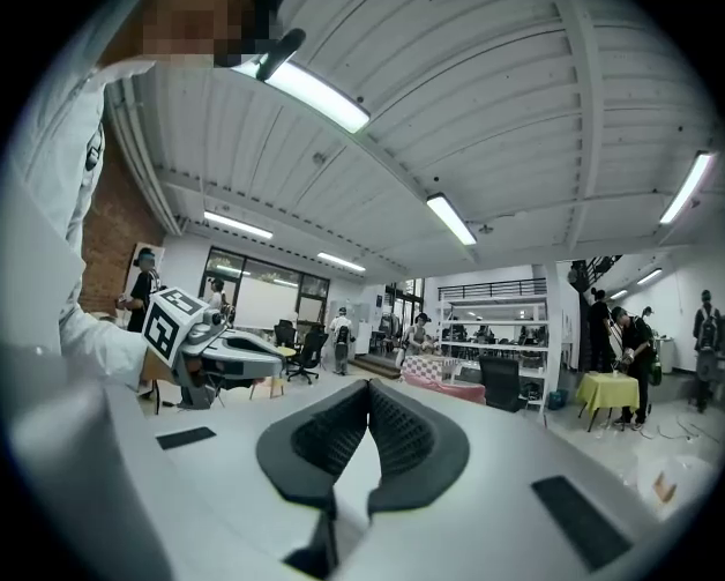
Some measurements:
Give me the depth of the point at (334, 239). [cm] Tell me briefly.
From where the picture was taken, the point at (334, 239) is about 374.8 centimetres away.

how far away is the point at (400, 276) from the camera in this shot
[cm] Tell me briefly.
The point at (400, 276) appears at a camera distance of 550.2 centimetres.

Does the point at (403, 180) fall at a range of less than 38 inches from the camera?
No

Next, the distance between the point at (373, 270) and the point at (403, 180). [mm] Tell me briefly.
The distance of the point at (373, 270) from the point at (403, 180) is about 3877 millimetres.

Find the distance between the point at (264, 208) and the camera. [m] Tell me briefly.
The camera sees the point at (264, 208) at a depth of 2.859 metres.

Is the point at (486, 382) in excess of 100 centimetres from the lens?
Yes

